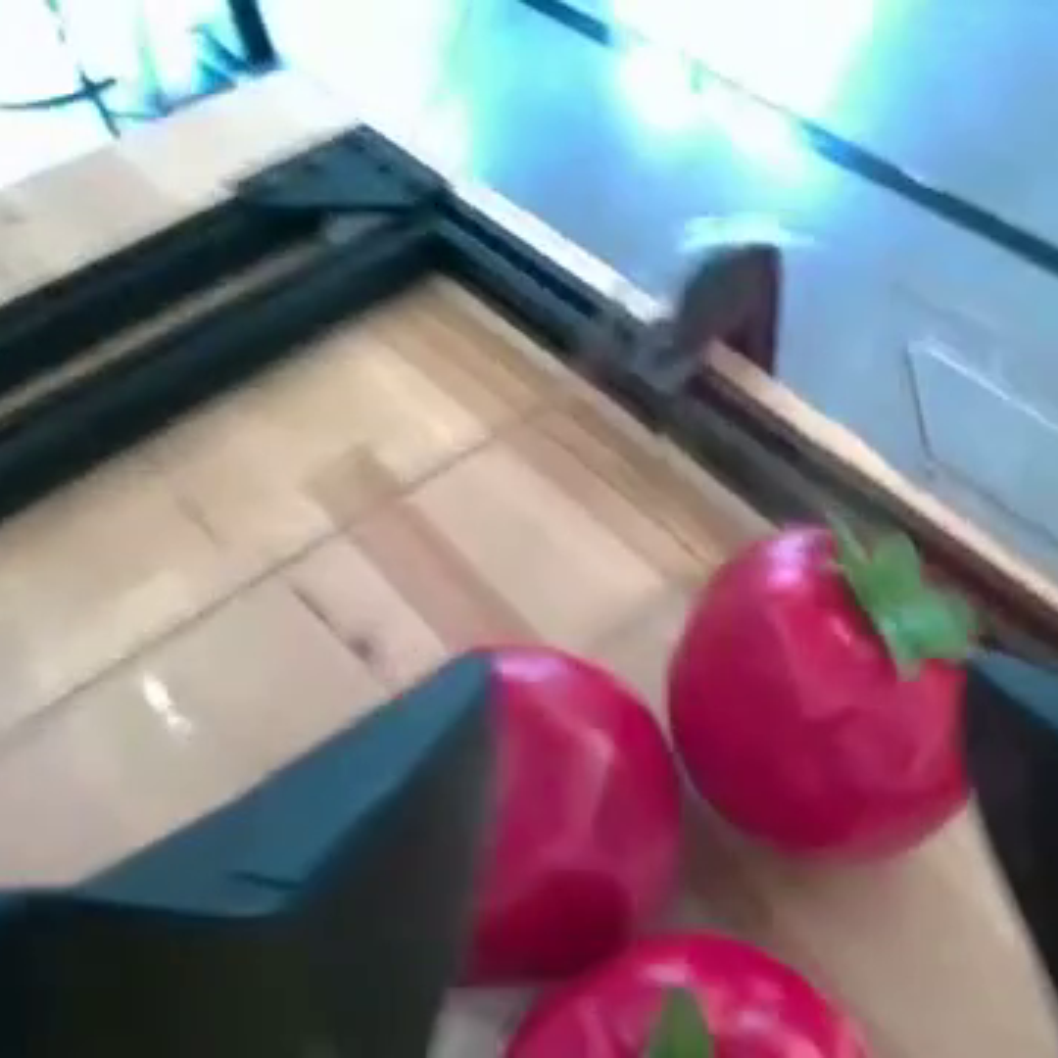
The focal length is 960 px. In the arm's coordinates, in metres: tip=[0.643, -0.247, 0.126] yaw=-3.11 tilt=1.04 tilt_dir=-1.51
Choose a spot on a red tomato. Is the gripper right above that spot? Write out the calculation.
Red tomato: at (818, 686)
Going straight down, the gripper lands at: (734, 987)
Error right in the picture: about 0.017 m
Error up in the picture: about 0.038 m
Picture right, in the arm's axes = (cos(yaw), sin(yaw)) = (cos(-3.11), sin(-3.11)) = (-1.000, -0.032)
Picture up, in the arm's axes = (-sin(yaw), cos(yaw)) = (0.032, -1.000)
Move = error right * picture right + error up * picture up = 0.017 * (-1.000, -0.032) + 0.038 * (0.032, -1.000) = (-0.016, -0.039) m
New position = tip + move = (0.643, -0.247) + (-0.016, -0.039) = (0.627, -0.286) m
Length of the move = sqrt((-0.016)^2 + (-0.039)^2) = 0.042 m
Lined up (within 0.02 m)? 0.042 >= 0.02, so no
